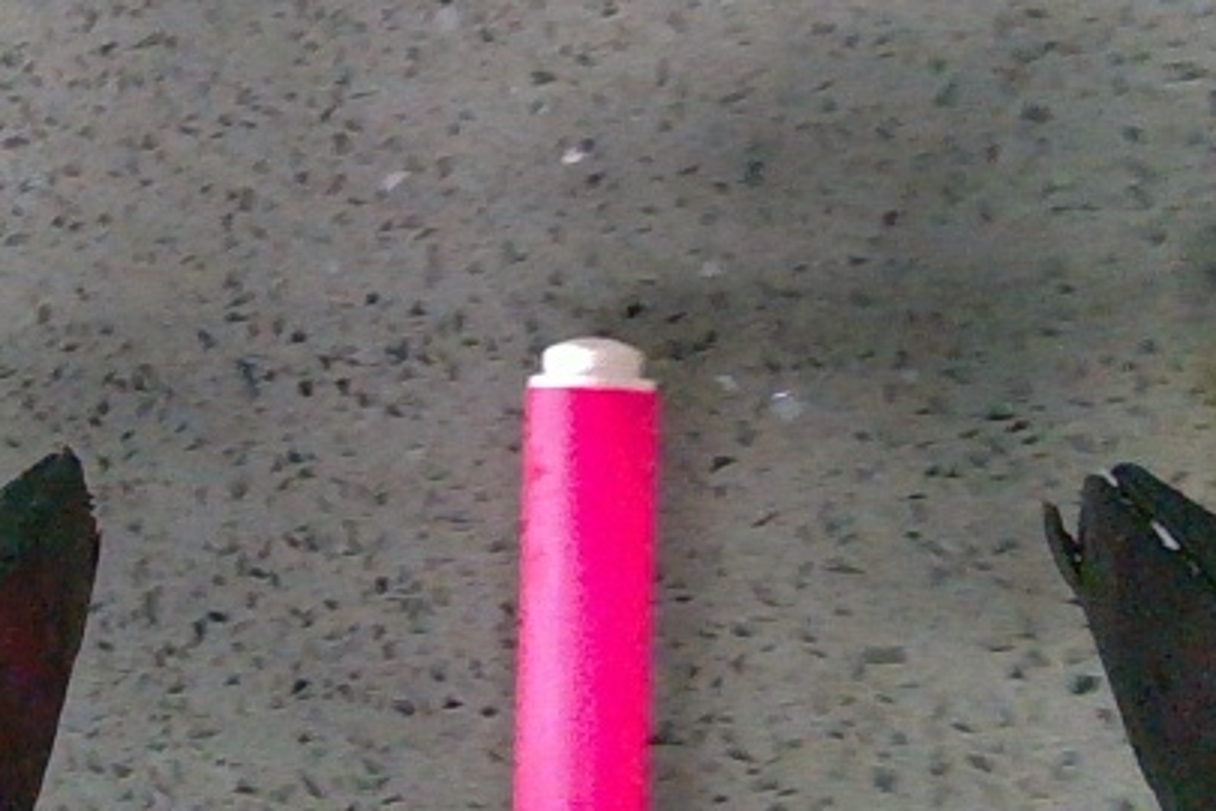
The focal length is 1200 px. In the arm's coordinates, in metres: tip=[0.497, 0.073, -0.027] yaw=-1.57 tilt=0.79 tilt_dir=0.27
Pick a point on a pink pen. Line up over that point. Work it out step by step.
Pink pen: at (586, 620)
Spot straight below the gripper: (617, 500)
Gap right in the image ~ -0.003 m
Gap up in the image ~ -0.013 m
Image right, in the arm's axes = (cos(yaw), sin(yaw)) = (cos(-1.57), sin(-1.57)) = (0.001, -1.000)
Image up, in the arm's axes = (-sin(yaw), cos(yaw)) = (1.000, 0.001)
Move = gap right * image right + gap up * image up = -0.003 * (0.001, -1.000) + (-0.013) * (1.000, 0.001) = (-0.013, 0.003) m
New position = tip + move = (0.497, 0.073) + (-0.013, 0.003) = (0.484, 0.076) m
Distance to move = sqrt((-0.013)**2 + 0.003**2) = 0.013 m
Already lined up (within 0.02 m)? 0.013 < 0.02, so yes
